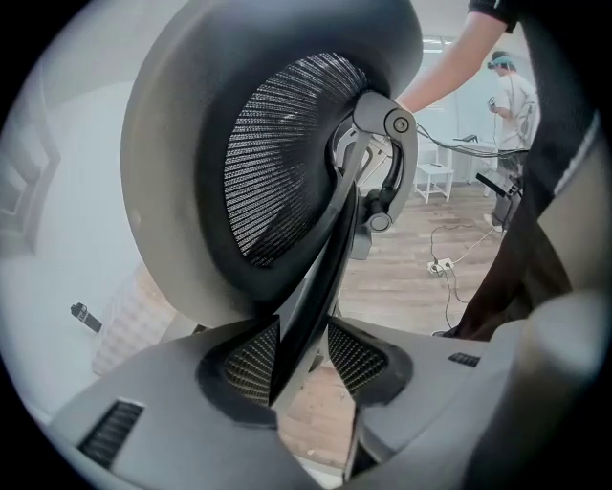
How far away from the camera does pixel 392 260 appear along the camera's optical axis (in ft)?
3.671

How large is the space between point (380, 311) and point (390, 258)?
484mm

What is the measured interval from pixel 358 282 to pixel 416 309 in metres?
0.468

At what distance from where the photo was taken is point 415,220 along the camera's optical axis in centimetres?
135.3

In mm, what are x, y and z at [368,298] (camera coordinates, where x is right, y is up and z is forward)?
(454, -385, 966)

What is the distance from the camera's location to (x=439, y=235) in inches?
43.69

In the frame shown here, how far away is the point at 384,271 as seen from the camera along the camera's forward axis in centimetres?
107.3

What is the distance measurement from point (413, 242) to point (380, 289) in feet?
1.982

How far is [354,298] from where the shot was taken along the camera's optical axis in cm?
100.6

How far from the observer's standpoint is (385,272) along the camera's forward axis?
41.86 inches

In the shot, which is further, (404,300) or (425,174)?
(425,174)

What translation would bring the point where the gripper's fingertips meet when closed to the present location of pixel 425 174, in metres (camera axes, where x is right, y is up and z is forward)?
(1.605, 1.012, 1.403)

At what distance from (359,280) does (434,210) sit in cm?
134.4

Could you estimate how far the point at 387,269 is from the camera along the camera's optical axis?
3.525 feet

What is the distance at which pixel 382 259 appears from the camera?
1.164 m

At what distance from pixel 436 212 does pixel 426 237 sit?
50.3cm

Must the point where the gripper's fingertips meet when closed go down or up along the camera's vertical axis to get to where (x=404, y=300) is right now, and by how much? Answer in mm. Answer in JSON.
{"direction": "down", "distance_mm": 336}

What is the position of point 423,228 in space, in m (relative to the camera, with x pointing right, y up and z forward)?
(1.209, 0.175, 1.247)

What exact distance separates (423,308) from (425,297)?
0.292 ft

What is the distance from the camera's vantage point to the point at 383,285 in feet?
3.249

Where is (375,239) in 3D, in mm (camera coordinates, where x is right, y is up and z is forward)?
(695, 55, 1366)
